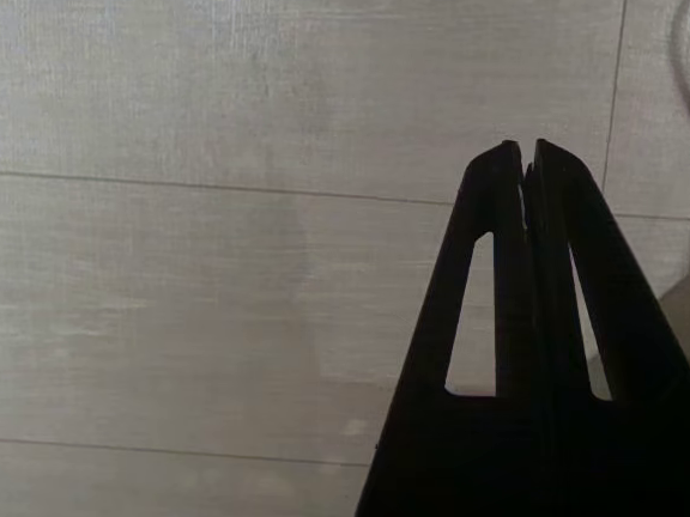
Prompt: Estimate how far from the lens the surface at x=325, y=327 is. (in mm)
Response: 543

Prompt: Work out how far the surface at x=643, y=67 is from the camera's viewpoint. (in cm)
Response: 45

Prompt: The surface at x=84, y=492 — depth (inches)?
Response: 24

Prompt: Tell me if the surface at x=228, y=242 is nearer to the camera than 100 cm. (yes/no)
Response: Yes

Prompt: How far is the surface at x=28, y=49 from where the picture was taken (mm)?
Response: 513

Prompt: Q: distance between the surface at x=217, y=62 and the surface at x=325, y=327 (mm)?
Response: 187

